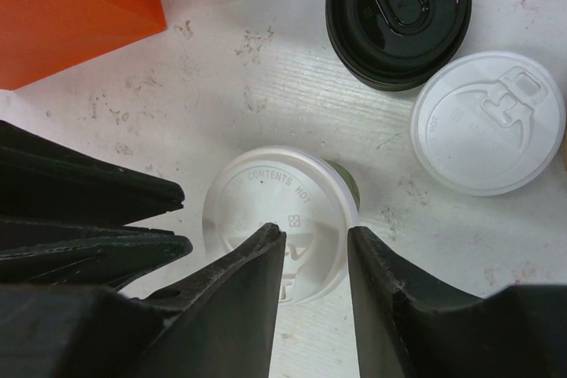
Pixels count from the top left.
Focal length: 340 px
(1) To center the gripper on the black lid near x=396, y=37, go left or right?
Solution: Right
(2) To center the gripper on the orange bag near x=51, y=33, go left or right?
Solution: Left
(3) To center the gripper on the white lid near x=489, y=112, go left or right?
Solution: Right
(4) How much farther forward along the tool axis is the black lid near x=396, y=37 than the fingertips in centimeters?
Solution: Roughly 11.3 cm
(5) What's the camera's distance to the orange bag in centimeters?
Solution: Roughly 27.4 cm
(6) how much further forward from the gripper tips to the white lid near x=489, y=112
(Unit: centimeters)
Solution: Roughly 8.4 cm
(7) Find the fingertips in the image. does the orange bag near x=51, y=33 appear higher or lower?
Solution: Higher
